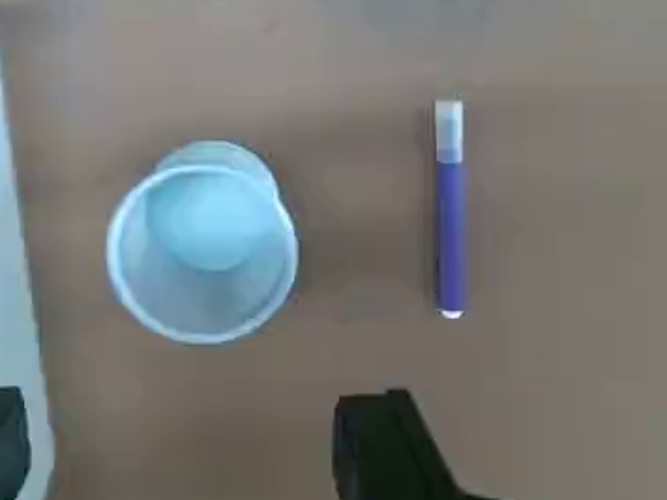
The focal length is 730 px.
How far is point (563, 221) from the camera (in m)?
0.437
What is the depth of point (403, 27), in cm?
41.7
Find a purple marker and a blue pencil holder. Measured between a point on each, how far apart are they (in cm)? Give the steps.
Purple marker: at (450, 212), depth ≈ 43.0 cm
Blue pencil holder: at (203, 238), depth ≈ 44.0 cm
Offset in the image plane ≈ 14.8 cm
Depth offset = 44.0 - 43.0 = 1.0 cm
Straight-line distance = √(offset in the image plane² + depth offset²) = √(14.8² + 1.0²) = 14.8 cm
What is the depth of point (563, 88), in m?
0.422
